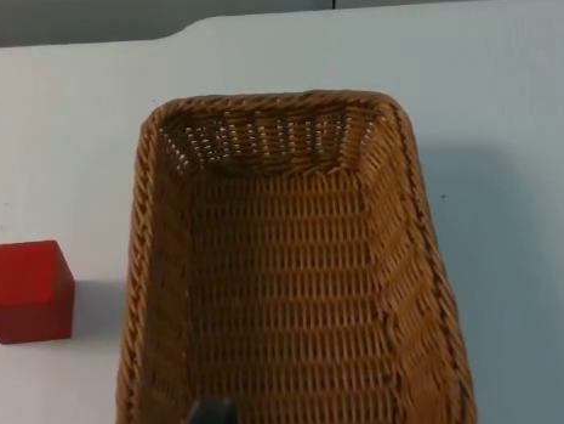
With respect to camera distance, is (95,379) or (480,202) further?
(480,202)

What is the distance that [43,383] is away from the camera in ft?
1.60

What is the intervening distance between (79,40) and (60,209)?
10.93 inches

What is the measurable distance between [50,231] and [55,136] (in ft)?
0.34

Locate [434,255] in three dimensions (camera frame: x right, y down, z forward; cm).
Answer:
(9.7, 2.8, 47.1)

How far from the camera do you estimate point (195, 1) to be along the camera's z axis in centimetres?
76.4

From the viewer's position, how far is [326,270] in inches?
21.05

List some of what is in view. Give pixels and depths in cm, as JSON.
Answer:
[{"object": "red cube", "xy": [26, 290], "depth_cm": 47.3}, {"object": "basket", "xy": [137, 306], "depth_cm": 45.2}]

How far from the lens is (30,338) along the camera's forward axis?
19.75 inches

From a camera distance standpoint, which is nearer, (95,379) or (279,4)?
(95,379)

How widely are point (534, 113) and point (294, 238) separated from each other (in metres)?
0.24

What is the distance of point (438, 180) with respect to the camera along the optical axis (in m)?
0.59

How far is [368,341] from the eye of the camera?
19.52 inches

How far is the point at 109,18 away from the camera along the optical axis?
0.77 metres

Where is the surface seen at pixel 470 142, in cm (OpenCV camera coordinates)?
(15.5, -5.7, 62.0)

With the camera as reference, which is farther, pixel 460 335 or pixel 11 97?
pixel 11 97

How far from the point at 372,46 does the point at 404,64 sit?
37 millimetres

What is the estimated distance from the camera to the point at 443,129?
24.78 inches
